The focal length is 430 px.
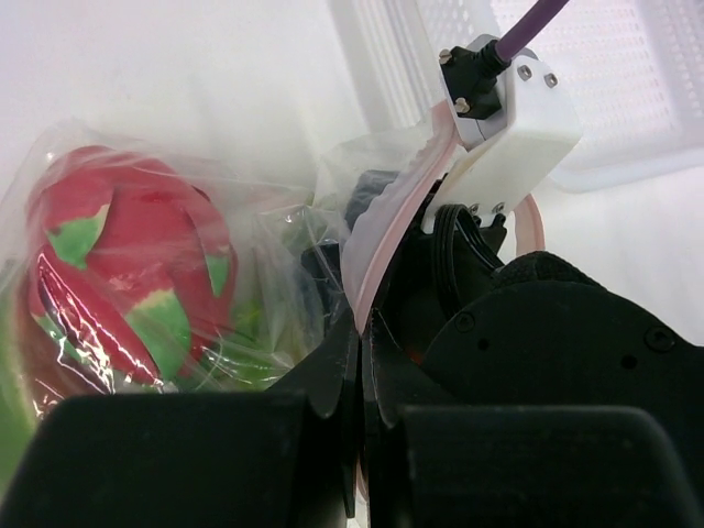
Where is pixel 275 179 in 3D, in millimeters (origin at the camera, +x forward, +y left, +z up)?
(301, 58, 60)

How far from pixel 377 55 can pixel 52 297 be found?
0.931 feet

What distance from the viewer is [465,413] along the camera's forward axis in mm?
33

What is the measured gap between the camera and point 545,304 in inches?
4.16

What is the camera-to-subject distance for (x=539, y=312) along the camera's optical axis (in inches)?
4.16

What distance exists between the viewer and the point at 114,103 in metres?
0.275

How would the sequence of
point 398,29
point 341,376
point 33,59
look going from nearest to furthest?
point 341,376 < point 33,59 < point 398,29

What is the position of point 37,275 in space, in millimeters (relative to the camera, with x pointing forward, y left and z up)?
(206, 155, -5)

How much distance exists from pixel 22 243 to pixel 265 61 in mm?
198

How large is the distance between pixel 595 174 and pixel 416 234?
6.40 inches

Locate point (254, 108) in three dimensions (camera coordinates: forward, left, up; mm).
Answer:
(305, 73, 111)

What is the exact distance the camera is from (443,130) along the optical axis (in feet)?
0.508

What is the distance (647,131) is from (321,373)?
48.0 cm

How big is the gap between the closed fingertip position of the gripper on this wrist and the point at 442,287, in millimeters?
33

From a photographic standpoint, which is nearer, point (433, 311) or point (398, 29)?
point (433, 311)

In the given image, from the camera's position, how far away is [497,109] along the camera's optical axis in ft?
0.486

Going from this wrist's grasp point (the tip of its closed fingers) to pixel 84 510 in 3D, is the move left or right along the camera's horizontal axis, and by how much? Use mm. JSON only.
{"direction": "left", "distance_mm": 20}

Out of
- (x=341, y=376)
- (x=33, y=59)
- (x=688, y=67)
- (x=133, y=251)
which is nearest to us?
(x=341, y=376)

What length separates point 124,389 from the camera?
0.209m

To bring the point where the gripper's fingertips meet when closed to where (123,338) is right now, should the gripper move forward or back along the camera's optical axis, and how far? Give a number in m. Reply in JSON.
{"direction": "forward", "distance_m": 0.055}

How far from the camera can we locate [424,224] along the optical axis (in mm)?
170

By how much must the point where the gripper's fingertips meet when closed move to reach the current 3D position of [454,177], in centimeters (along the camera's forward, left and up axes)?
(0.8, -3.5, 5.1)

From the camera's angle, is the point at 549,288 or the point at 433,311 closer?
the point at 549,288

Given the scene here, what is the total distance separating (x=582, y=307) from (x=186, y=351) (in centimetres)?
18.7

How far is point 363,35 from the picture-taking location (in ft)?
1.127

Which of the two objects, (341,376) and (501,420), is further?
(341,376)

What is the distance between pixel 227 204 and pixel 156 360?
114 millimetres
